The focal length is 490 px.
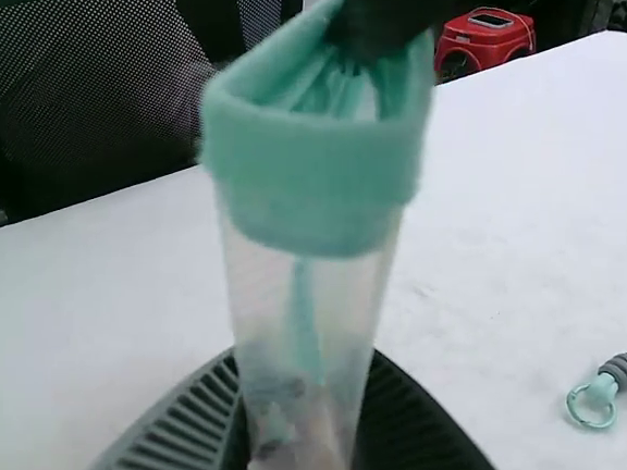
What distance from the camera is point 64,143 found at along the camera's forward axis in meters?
0.582

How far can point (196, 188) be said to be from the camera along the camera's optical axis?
1.551ft

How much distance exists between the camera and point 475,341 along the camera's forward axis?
11.34 inches

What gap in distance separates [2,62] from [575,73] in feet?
2.039

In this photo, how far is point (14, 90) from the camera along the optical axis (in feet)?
1.714

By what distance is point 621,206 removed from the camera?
0.368 m

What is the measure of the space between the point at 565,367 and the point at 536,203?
0.519 ft

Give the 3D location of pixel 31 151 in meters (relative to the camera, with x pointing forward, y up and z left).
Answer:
(0.579, 0.097, 0.330)

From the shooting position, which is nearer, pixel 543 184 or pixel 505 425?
pixel 505 425

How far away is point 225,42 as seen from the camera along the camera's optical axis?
596mm

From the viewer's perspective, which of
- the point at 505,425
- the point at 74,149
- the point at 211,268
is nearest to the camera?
the point at 505,425

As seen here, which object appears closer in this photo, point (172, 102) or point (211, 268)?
point (211, 268)

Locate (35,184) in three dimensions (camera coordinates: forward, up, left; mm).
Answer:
(614, 63, 345)

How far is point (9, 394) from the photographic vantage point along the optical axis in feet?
0.995

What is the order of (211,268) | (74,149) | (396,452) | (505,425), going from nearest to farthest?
(396,452)
(505,425)
(211,268)
(74,149)

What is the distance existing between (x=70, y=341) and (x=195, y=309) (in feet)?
0.280

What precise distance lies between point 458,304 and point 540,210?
0.400 ft

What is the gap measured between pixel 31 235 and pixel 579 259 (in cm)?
44.6

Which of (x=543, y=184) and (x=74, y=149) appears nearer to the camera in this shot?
(x=543, y=184)

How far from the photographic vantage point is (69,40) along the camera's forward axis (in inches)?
19.88

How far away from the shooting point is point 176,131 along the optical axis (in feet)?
2.065

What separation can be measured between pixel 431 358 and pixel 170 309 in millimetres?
181

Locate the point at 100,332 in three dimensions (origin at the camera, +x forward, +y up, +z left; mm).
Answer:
(336, -67, 145)
